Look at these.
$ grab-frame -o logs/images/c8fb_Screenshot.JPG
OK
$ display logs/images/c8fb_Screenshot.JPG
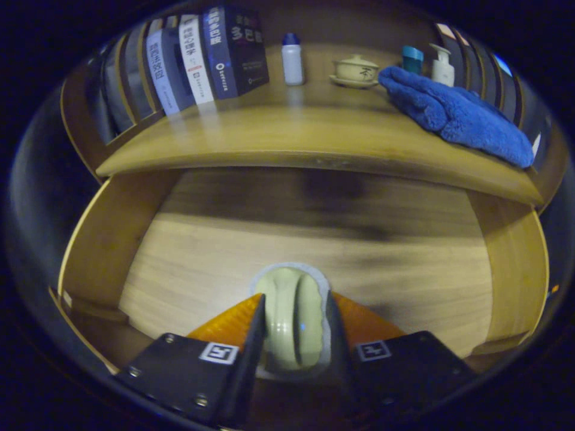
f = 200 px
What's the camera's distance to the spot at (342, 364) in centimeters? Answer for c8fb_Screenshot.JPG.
5.7 centimeters

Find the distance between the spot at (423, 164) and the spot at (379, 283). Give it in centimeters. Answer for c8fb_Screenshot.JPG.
13.8 centimeters

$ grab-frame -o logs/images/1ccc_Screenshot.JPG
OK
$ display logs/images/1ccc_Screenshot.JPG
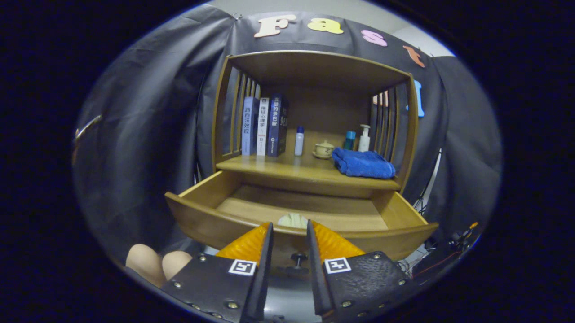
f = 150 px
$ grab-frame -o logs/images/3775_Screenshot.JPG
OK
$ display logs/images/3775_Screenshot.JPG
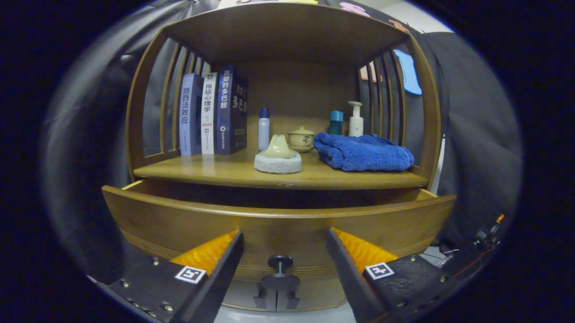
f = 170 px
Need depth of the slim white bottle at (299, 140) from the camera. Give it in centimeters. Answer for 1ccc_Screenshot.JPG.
58.4 centimeters

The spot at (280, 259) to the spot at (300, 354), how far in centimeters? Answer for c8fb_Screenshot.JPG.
11.5 centimeters

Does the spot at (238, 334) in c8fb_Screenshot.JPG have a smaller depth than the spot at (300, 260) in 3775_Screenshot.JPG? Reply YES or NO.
YES

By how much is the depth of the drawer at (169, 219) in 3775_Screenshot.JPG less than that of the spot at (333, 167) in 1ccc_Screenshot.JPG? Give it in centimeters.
33.6 centimeters

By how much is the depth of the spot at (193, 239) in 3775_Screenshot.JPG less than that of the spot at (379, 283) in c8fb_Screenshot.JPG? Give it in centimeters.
4.2 centimeters

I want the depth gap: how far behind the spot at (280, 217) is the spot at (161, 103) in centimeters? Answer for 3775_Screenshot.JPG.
13.3 centimeters

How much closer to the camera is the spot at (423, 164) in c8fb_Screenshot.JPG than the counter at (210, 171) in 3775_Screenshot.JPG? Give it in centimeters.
12.9 centimeters

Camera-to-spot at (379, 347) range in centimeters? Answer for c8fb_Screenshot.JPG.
5.8 centimeters

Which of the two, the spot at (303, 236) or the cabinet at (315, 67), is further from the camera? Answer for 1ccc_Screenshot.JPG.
the cabinet at (315, 67)

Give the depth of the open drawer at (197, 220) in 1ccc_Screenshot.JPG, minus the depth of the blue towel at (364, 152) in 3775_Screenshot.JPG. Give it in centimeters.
-5.7 centimeters

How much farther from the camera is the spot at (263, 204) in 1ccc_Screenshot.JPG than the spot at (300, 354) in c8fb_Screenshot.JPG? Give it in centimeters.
31.4 centimeters

